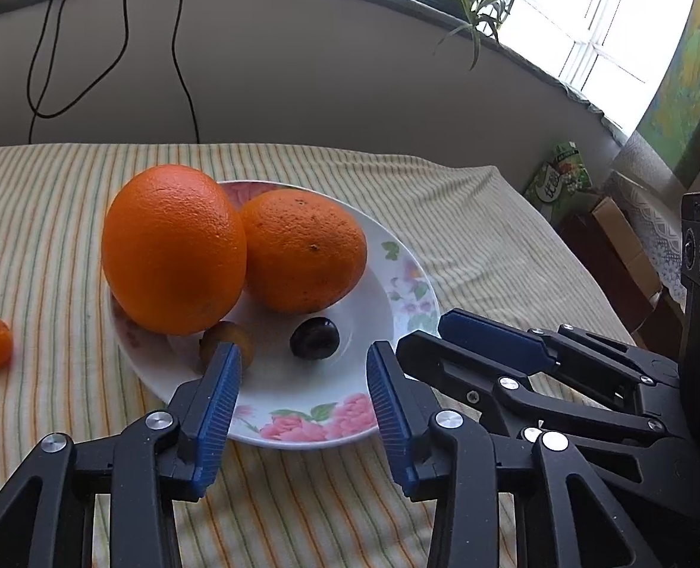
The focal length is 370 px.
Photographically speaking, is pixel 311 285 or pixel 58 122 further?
pixel 58 122

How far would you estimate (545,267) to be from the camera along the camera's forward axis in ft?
1.210

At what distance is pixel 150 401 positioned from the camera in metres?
0.146

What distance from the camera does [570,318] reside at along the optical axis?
320 mm

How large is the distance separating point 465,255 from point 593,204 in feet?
2.245

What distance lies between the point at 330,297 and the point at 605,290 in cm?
79.3

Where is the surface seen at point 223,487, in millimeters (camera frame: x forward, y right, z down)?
(131, -50, 88)

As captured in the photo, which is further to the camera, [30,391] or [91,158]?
[91,158]

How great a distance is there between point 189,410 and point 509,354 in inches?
5.06

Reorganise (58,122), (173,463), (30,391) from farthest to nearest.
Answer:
1. (58,122)
2. (30,391)
3. (173,463)

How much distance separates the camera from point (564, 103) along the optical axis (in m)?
0.648

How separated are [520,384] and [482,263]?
9.13 inches

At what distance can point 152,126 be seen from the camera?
1.267ft

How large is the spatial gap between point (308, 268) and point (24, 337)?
159 millimetres

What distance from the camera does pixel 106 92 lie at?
315 millimetres

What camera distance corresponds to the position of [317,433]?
13.9 centimetres

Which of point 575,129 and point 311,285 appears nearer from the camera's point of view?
point 311,285

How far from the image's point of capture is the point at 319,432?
0.139 meters

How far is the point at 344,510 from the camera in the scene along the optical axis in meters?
0.143

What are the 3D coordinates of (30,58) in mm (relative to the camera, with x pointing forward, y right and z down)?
(230, -356, -253)

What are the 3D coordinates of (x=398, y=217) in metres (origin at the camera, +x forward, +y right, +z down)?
(0.328, 0.045, -0.060)

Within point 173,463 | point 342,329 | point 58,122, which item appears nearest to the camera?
point 173,463

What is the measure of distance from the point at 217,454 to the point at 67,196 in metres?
0.236
